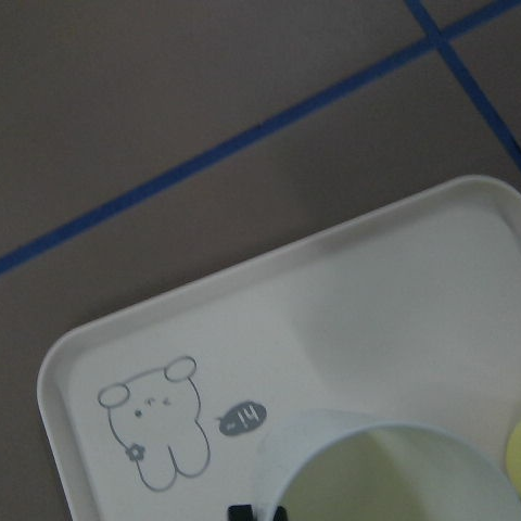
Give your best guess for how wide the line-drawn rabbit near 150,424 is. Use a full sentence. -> To grasp the line-drawn rabbit near 150,424, the gripper must open about 47 mm.
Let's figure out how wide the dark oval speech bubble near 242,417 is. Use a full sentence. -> Width-wise, the dark oval speech bubble near 242,417 comes in at 16 mm.
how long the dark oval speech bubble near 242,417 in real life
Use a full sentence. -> Measured along its longest side, the dark oval speech bubble near 242,417 is about 28 mm.
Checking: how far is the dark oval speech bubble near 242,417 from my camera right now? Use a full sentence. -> The camera's distance to the dark oval speech bubble near 242,417 comes out to 289 mm.
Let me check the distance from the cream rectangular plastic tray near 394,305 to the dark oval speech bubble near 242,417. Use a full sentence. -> Taking depth into account, the cream rectangular plastic tray near 394,305 and the dark oval speech bubble near 242,417 are 111 mm apart.
